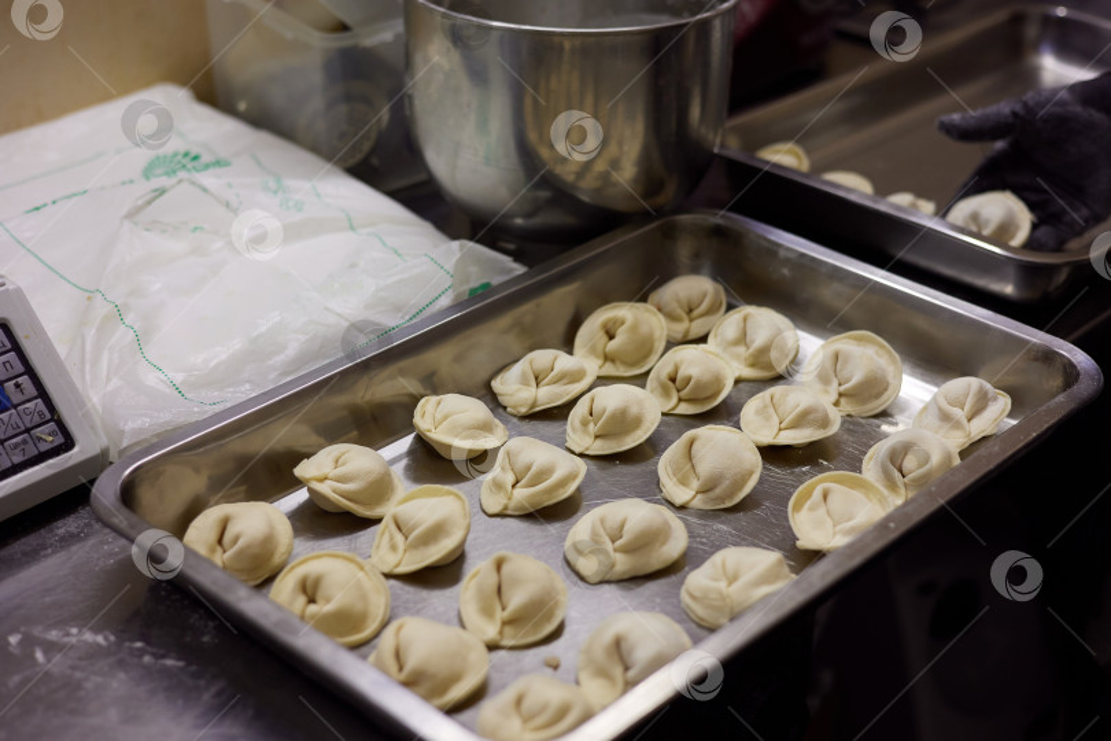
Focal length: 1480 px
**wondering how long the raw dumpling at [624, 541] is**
5.3 cm.

